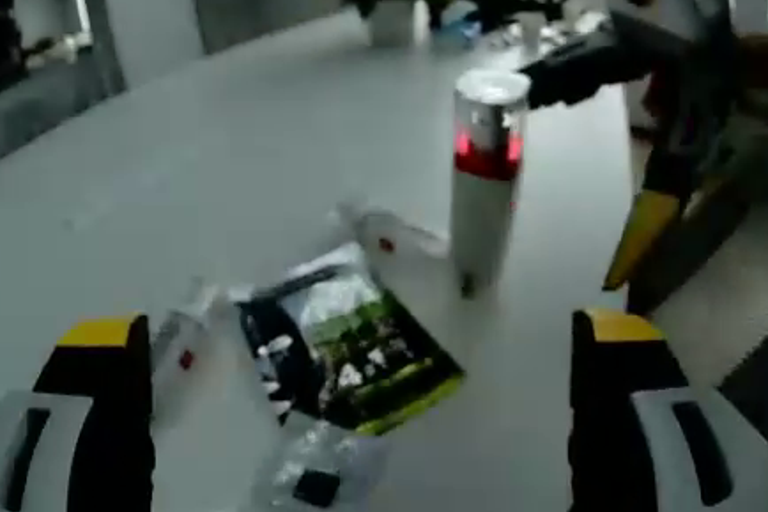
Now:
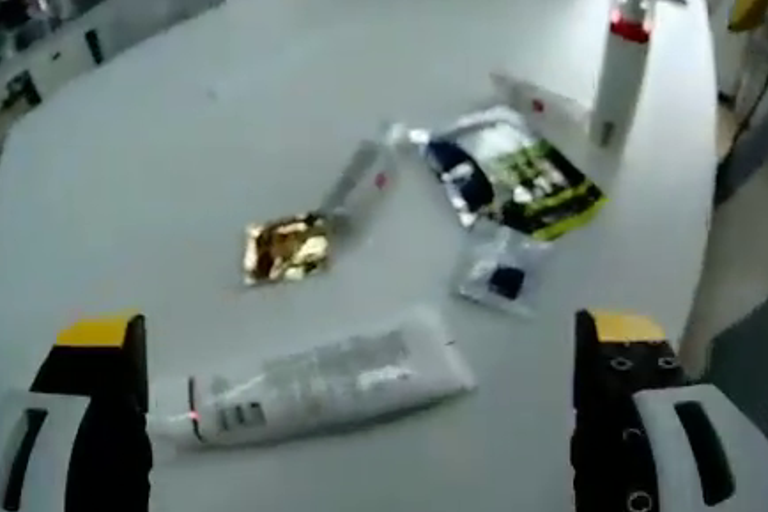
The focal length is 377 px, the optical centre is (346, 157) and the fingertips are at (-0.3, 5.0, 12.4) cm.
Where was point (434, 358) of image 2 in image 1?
out of view
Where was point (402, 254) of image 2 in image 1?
[208, 446]
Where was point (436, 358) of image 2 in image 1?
out of view
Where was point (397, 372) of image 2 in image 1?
out of view
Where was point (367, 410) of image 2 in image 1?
out of view
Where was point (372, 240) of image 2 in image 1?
[177, 431]
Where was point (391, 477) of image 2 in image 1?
out of view
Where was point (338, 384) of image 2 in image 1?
out of view
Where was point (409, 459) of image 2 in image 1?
out of view
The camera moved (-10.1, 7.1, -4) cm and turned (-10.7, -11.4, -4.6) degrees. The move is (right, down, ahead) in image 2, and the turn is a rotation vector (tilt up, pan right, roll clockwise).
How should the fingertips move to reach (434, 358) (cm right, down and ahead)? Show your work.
In image 1: out of view, so can't triangulate
Depth by eye: about 18.4 cm
Right of the camera: about 4.9 cm
Down from the camera: about 11.2 cm
From the fingertips = (right, down, depth) - fingertips = (4.9, 11.2, 18.4) - (-0.3, 5.0, 12.4) = (5.2, 6.2, 6.0) cm
Would closing now pinch that exact spot? no
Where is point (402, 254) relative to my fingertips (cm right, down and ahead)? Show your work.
In image 1: (208, 446)
Lens distortion: too large to triangulate
Depth by eye: about 25.8 cm
Right of the camera: about 3.9 cm
Down from the camera: about 6.8 cm
From the fingertips = (right, down, depth) - fingertips = (3.9, 6.8, 25.8) - (-0.3, 5.0, 12.4) = (4.2, 1.8, 13.4) cm
Would closing now pinch that exact spot? no
